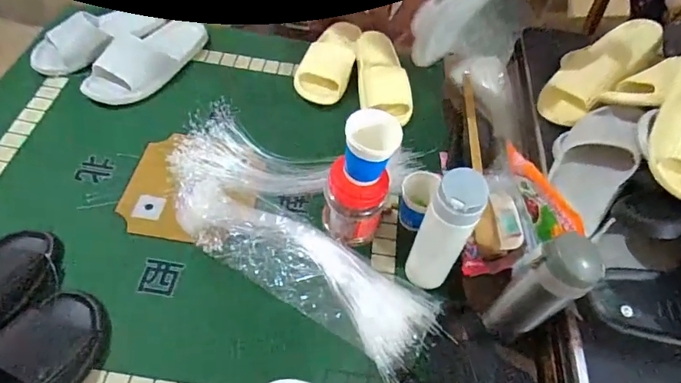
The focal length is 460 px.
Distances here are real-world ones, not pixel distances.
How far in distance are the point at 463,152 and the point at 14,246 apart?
0.75 meters

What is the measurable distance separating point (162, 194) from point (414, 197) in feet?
1.39

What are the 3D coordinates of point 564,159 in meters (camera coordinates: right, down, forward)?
(0.347, -0.049, 0.706)

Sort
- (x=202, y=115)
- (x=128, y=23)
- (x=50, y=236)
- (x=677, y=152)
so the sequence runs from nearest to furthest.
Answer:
(x=677, y=152) < (x=50, y=236) < (x=202, y=115) < (x=128, y=23)

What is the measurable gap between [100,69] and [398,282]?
0.69 metres

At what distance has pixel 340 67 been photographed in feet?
3.07

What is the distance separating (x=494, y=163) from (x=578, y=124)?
18.8 cm

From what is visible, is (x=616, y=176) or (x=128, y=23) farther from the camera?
(x=128, y=23)

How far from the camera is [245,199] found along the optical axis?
0.76 m

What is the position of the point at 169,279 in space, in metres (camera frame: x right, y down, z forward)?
(-0.260, 0.135, 0.694)

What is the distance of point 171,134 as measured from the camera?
0.85 metres

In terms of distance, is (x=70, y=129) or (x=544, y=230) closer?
(x=544, y=230)

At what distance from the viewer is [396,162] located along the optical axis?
86.3 centimetres

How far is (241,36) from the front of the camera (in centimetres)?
106.0

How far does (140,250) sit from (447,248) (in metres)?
0.47

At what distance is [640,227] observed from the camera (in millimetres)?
621

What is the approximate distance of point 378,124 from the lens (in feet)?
1.98

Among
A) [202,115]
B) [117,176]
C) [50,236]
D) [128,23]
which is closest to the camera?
[50,236]

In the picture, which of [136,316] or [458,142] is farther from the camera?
[458,142]

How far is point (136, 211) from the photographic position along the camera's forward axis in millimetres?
757

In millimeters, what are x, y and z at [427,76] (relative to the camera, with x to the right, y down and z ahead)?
(199, -262, 1044)

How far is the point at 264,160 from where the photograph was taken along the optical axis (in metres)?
0.84

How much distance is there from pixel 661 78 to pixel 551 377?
0.46 meters
